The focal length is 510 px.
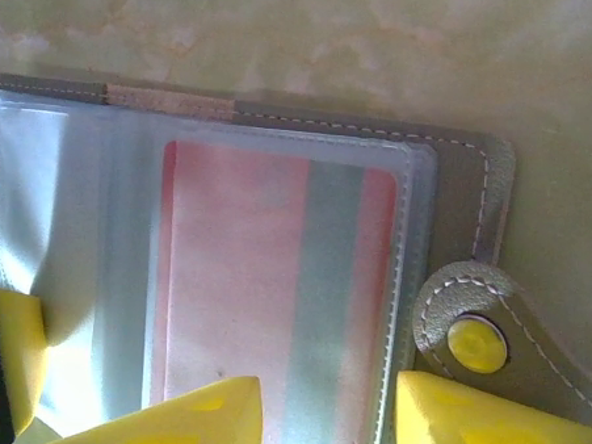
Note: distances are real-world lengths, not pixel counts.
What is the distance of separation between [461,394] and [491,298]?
0.018 m

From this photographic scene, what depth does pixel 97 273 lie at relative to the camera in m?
0.136

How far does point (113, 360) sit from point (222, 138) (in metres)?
0.068

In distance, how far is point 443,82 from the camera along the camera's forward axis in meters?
0.090

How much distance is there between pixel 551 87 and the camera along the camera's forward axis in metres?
0.081

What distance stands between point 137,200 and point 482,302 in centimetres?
8.2

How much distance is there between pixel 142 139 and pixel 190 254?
30 millimetres

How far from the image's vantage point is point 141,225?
12.5 cm

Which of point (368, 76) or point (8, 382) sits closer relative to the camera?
point (368, 76)

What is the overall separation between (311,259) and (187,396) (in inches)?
1.29

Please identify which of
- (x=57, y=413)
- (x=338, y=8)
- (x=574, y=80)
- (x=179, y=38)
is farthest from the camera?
(x=57, y=413)

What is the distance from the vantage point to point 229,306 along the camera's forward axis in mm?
111

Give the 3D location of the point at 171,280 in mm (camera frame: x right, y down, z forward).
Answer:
(-29, 13, 121)

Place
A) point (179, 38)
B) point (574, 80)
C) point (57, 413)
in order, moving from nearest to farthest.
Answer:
point (574, 80) < point (179, 38) < point (57, 413)

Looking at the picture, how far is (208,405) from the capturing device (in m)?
0.081

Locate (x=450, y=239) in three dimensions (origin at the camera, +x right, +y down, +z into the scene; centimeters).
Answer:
(2.8, 0.3, 9.1)

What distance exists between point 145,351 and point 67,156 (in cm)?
5.5

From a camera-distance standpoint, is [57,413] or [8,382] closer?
[8,382]

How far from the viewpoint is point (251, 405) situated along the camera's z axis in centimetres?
8.4

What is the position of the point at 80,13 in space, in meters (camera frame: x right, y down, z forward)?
(-0.060, -0.058, 0.141)

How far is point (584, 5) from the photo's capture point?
7.7cm

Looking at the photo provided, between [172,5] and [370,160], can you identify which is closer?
[370,160]

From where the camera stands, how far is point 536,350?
86 mm
